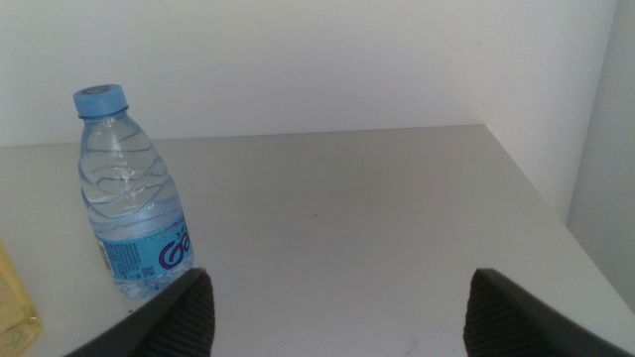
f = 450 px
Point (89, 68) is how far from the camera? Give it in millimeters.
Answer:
607
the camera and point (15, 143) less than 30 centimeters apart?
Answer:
no
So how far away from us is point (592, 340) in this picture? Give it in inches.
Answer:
3.2
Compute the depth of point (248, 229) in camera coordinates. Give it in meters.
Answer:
0.442
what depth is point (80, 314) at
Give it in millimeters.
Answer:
349
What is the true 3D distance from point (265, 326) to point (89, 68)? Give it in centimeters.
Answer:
46.2
